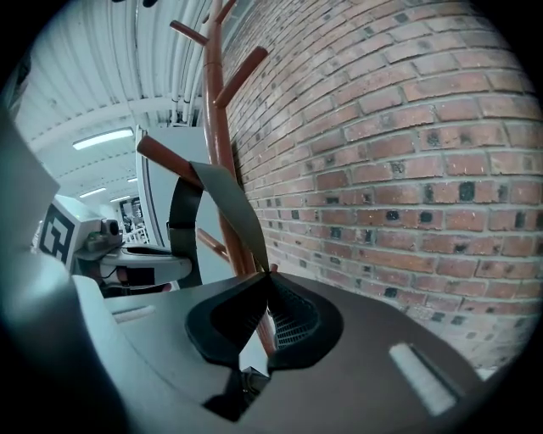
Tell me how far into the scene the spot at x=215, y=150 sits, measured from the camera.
roughly 14.5 cm

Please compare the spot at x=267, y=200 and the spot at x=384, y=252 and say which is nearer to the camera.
the spot at x=384, y=252

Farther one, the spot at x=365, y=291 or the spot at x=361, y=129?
the spot at x=365, y=291

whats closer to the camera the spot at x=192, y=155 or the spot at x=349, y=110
the spot at x=349, y=110

